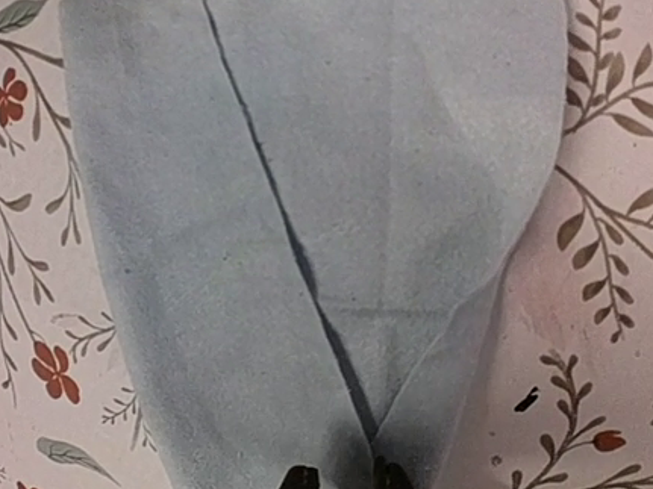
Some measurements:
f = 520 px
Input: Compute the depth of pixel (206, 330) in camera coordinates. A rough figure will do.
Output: 0.11m
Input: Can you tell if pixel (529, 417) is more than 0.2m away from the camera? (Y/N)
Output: N
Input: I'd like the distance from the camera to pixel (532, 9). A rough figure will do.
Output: 0.08m
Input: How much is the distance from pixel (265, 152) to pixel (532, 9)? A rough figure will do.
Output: 0.05m
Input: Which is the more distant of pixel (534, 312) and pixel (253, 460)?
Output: Pixel (253, 460)
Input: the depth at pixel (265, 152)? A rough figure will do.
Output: 0.09m
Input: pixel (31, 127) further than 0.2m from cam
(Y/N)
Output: N
